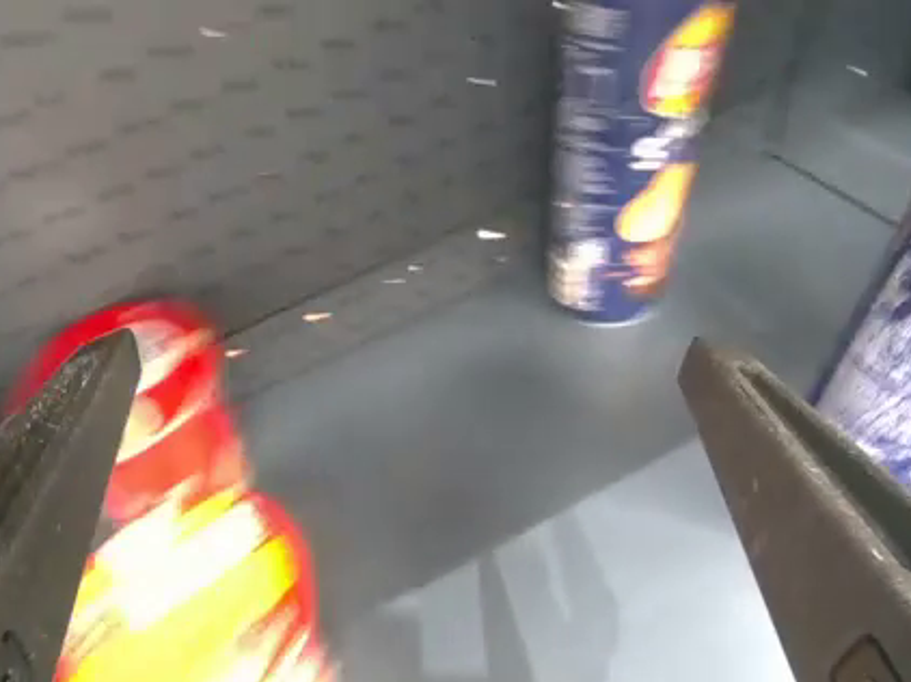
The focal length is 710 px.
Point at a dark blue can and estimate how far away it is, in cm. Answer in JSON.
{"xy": [640, 46], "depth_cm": 30.7}
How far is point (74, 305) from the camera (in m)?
0.359
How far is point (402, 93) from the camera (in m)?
0.364
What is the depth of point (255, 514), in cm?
27.1
